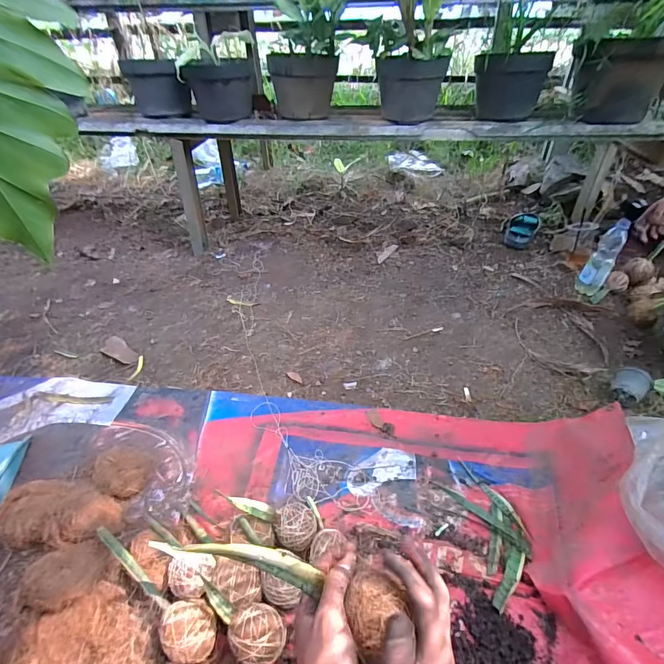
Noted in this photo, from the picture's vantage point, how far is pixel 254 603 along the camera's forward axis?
56.4cm

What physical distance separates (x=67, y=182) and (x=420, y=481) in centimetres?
235.7

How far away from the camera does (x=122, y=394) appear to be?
3.135 feet

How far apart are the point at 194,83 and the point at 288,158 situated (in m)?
1.035

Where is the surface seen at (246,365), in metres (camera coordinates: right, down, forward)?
(-0.221, 0.086, 1.030)

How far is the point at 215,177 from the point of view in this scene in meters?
2.084

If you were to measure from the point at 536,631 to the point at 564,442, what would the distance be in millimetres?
328

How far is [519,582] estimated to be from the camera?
0.618 metres

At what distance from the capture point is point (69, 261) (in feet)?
4.883

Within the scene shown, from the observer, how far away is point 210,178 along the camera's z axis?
207.0 centimetres

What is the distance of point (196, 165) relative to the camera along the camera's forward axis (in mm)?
2114

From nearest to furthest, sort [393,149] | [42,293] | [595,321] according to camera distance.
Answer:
[595,321], [42,293], [393,149]

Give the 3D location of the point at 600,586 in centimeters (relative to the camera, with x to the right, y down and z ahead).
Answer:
(37.0, 35.0, 54.8)

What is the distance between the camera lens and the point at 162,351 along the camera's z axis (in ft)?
3.545

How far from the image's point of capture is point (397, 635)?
265 mm

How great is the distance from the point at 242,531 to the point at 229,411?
32.3 centimetres

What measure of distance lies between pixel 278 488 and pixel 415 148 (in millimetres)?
2143

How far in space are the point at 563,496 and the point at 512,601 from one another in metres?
0.200

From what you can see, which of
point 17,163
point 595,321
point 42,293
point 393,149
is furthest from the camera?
point 393,149

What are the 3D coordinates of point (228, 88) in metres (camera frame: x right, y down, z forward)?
(-0.316, -0.746, 1.222)

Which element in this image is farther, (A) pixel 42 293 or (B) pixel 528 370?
(A) pixel 42 293

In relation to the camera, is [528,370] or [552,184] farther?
[552,184]

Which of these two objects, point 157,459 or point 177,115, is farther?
point 177,115
